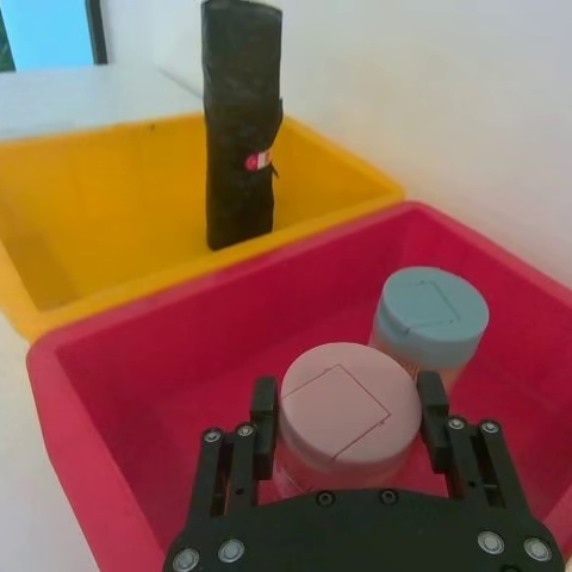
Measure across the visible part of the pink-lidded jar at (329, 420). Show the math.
Physical span ≈ 4.7 cm
Endpoints: (280, 420), (420, 420)
Apparent span = 420 − 280 = 140 px
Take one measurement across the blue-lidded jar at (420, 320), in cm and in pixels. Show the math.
Physical span ≈ 4.6 cm
Endpoints: (379, 303), (478, 344)
Apparent span = √((478 − 379)² + (344 − 303)²) = 107 px
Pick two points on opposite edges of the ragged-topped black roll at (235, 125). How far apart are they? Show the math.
Physical span ≈ 4.5 cm
Endpoints: (206, 125), (279, 125)
Apparent span = 279 − 206 = 73 px
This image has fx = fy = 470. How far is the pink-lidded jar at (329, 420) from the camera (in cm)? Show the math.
Distance from the camera = focal length × physical span / apparent span = 470 × 4.7 / 140 = 15.8 cm
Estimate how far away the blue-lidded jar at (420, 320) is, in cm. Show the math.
Distance from the camera = focal length × physical span / apparent span = 470 × 4.6 / 107 = 20.2 cm
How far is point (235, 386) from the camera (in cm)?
25.9
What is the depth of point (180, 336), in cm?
22.5
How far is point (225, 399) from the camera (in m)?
0.252
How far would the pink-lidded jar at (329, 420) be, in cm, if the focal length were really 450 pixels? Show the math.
Distance from the camera = focal length × physical span / apparent span = 450 × 4.7 / 140 = 15.1 cm
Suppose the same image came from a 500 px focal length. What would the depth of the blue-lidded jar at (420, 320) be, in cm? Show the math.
Distance from the camera = focal length × physical span / apparent span = 500 × 4.6 / 107 = 21.5 cm
